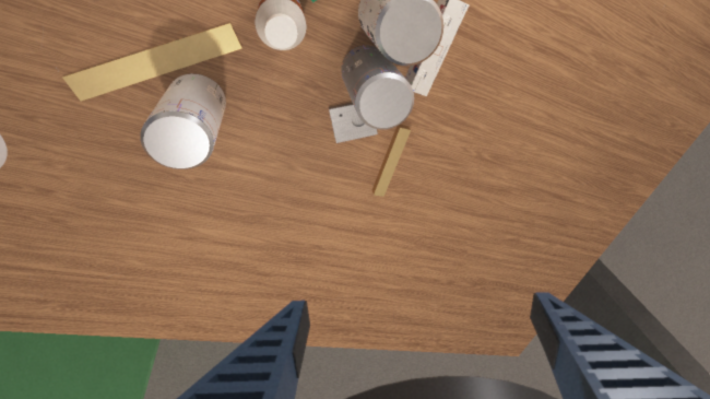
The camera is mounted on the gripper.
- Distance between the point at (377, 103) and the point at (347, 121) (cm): 13.5
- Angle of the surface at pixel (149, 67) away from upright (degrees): 90
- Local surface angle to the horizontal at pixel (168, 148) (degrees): 0
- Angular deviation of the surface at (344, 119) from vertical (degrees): 89
